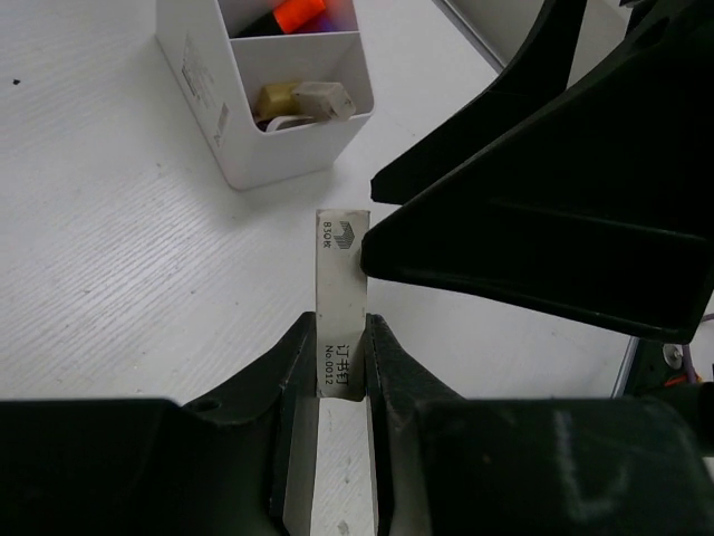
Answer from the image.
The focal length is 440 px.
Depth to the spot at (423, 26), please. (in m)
About 0.47 m.
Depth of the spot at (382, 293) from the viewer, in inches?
About 13 in.
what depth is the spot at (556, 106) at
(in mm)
About 97 mm.
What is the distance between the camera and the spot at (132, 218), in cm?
About 27 cm.
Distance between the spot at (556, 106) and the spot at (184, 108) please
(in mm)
About 285 mm.
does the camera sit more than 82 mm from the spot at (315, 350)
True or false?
True.
